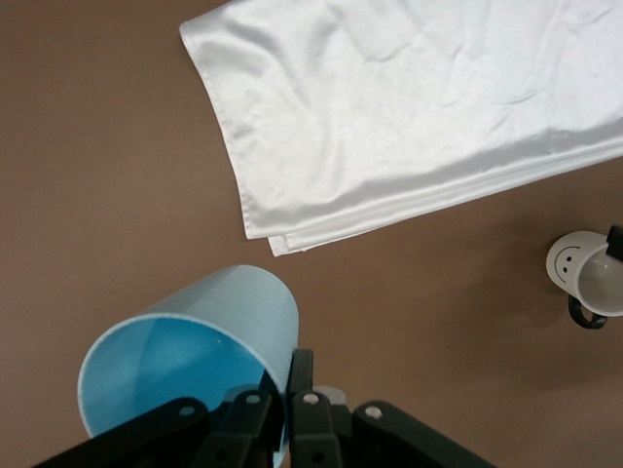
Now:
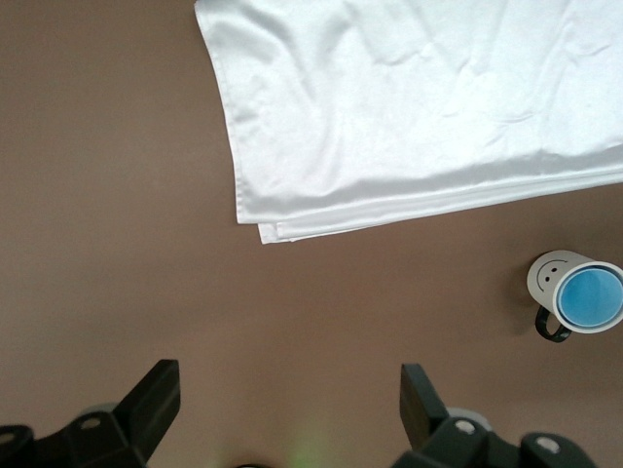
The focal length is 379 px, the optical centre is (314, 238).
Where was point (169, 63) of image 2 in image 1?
[162, 89]
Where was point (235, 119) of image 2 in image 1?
[232, 136]
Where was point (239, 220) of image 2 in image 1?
[249, 236]
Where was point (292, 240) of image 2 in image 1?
[303, 249]
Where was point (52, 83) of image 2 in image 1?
[52, 123]
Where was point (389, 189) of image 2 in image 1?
[396, 187]
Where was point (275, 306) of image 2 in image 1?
hidden
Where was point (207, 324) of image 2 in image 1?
hidden
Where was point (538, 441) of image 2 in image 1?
on the gripper
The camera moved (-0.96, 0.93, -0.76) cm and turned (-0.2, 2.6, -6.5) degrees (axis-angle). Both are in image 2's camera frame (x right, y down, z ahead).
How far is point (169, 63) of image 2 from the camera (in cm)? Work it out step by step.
Same point in image 1: (162, 89)
Lens distortion: small
Corrected for the turn = (162, 89) rotated by (0.2, -2.6, 6.5) degrees = (160, 67)
Shift in x = 160 - 169 = -9 px, too small to triangulate
Estimated depth ≈ 54.4 cm
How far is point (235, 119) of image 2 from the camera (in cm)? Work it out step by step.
Same point in image 1: (232, 136)
Lens distortion: small
Corrected for the turn = (232, 136) rotated by (0.2, -2.6, 6.5) degrees = (226, 124)
Shift in x = 226 - 235 = -9 px, too small to triangulate
Estimated depth ≈ 54.9 cm
